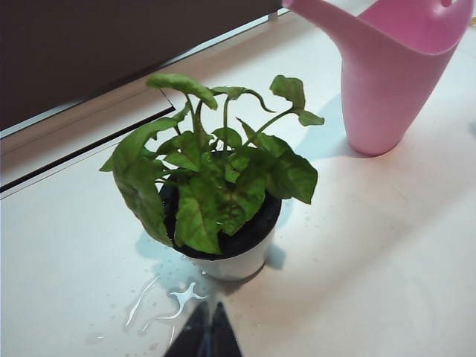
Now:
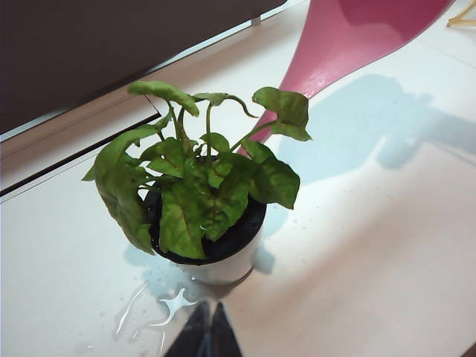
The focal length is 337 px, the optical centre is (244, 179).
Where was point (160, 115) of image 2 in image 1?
[174, 109]
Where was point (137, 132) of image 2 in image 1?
[157, 124]
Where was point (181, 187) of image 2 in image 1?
[198, 180]
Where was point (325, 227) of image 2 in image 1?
[338, 225]
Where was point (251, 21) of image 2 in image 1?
[268, 16]
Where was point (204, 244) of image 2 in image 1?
[221, 238]
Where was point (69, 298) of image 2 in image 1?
[81, 288]
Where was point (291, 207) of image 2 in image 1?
[309, 202]
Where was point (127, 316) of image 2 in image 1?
[138, 308]
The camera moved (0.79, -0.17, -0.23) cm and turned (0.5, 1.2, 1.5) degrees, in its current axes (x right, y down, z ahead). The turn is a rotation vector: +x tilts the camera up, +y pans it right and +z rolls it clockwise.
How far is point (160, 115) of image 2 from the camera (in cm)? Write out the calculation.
Match in image 1: (174, 109)
Lens distortion: small
Corrected for the turn = (174, 109) rotated by (-0.5, -1.2, -1.5) degrees = (165, 114)
Shift in x = 165 − 160 = 5 px, too small to triangulate
Depth by eye ≈ 64.4 cm
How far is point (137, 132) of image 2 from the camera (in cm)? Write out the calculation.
Match in image 1: (157, 124)
Lens distortion: small
Corrected for the turn = (157, 124) rotated by (-0.5, -1.2, -1.5) degrees = (148, 129)
Shift in x = 148 − 137 = 11 px
Pixels from centre = 148 − 244 = -96 px
Depth = (focal length × move right − pixels from centre × move ahead) ÷ shift = (337 × 0.79 − (-96) × (-0.23)) ÷ 11 = (266.23 − 22.08) ÷ 11 = 244.15 ÷ 11 = 22.2 cm
